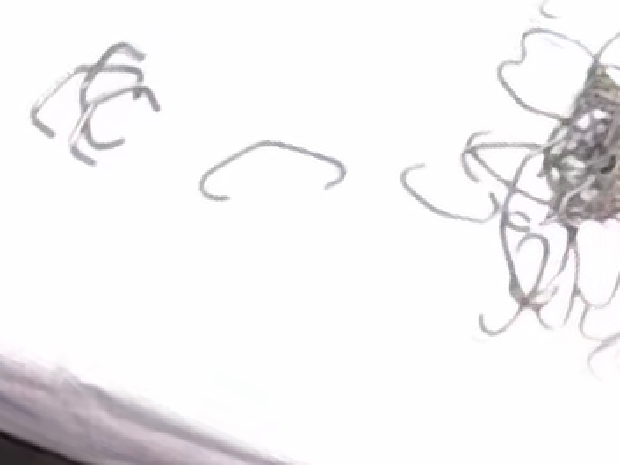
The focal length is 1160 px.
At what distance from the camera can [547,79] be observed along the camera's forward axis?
1.221 ft

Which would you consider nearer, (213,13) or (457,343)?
(457,343)

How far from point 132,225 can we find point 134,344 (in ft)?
0.120

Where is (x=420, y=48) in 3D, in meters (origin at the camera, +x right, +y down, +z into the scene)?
(0.036, -0.061, 0.378)

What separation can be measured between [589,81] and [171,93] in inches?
5.34

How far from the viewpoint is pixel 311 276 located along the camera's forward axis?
0.353m

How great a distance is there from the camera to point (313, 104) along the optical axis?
14.62 inches

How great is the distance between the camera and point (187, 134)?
0.370 meters

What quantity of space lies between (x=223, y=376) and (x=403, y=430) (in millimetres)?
55

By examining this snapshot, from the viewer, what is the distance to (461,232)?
356 mm

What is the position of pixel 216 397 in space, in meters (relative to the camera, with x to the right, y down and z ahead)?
(-0.027, 0.049, 0.346)

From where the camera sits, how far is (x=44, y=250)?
36.0 cm

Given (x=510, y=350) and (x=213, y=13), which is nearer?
(x=510, y=350)

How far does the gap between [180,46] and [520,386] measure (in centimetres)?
15.4

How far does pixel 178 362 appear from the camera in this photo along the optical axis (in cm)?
34.9

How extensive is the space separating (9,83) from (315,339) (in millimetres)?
129

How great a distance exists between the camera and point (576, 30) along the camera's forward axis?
377 millimetres

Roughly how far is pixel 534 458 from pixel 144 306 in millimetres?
124

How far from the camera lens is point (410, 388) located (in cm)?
34.2

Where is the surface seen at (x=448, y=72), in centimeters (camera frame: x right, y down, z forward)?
(4.5, -5.2, 37.5)
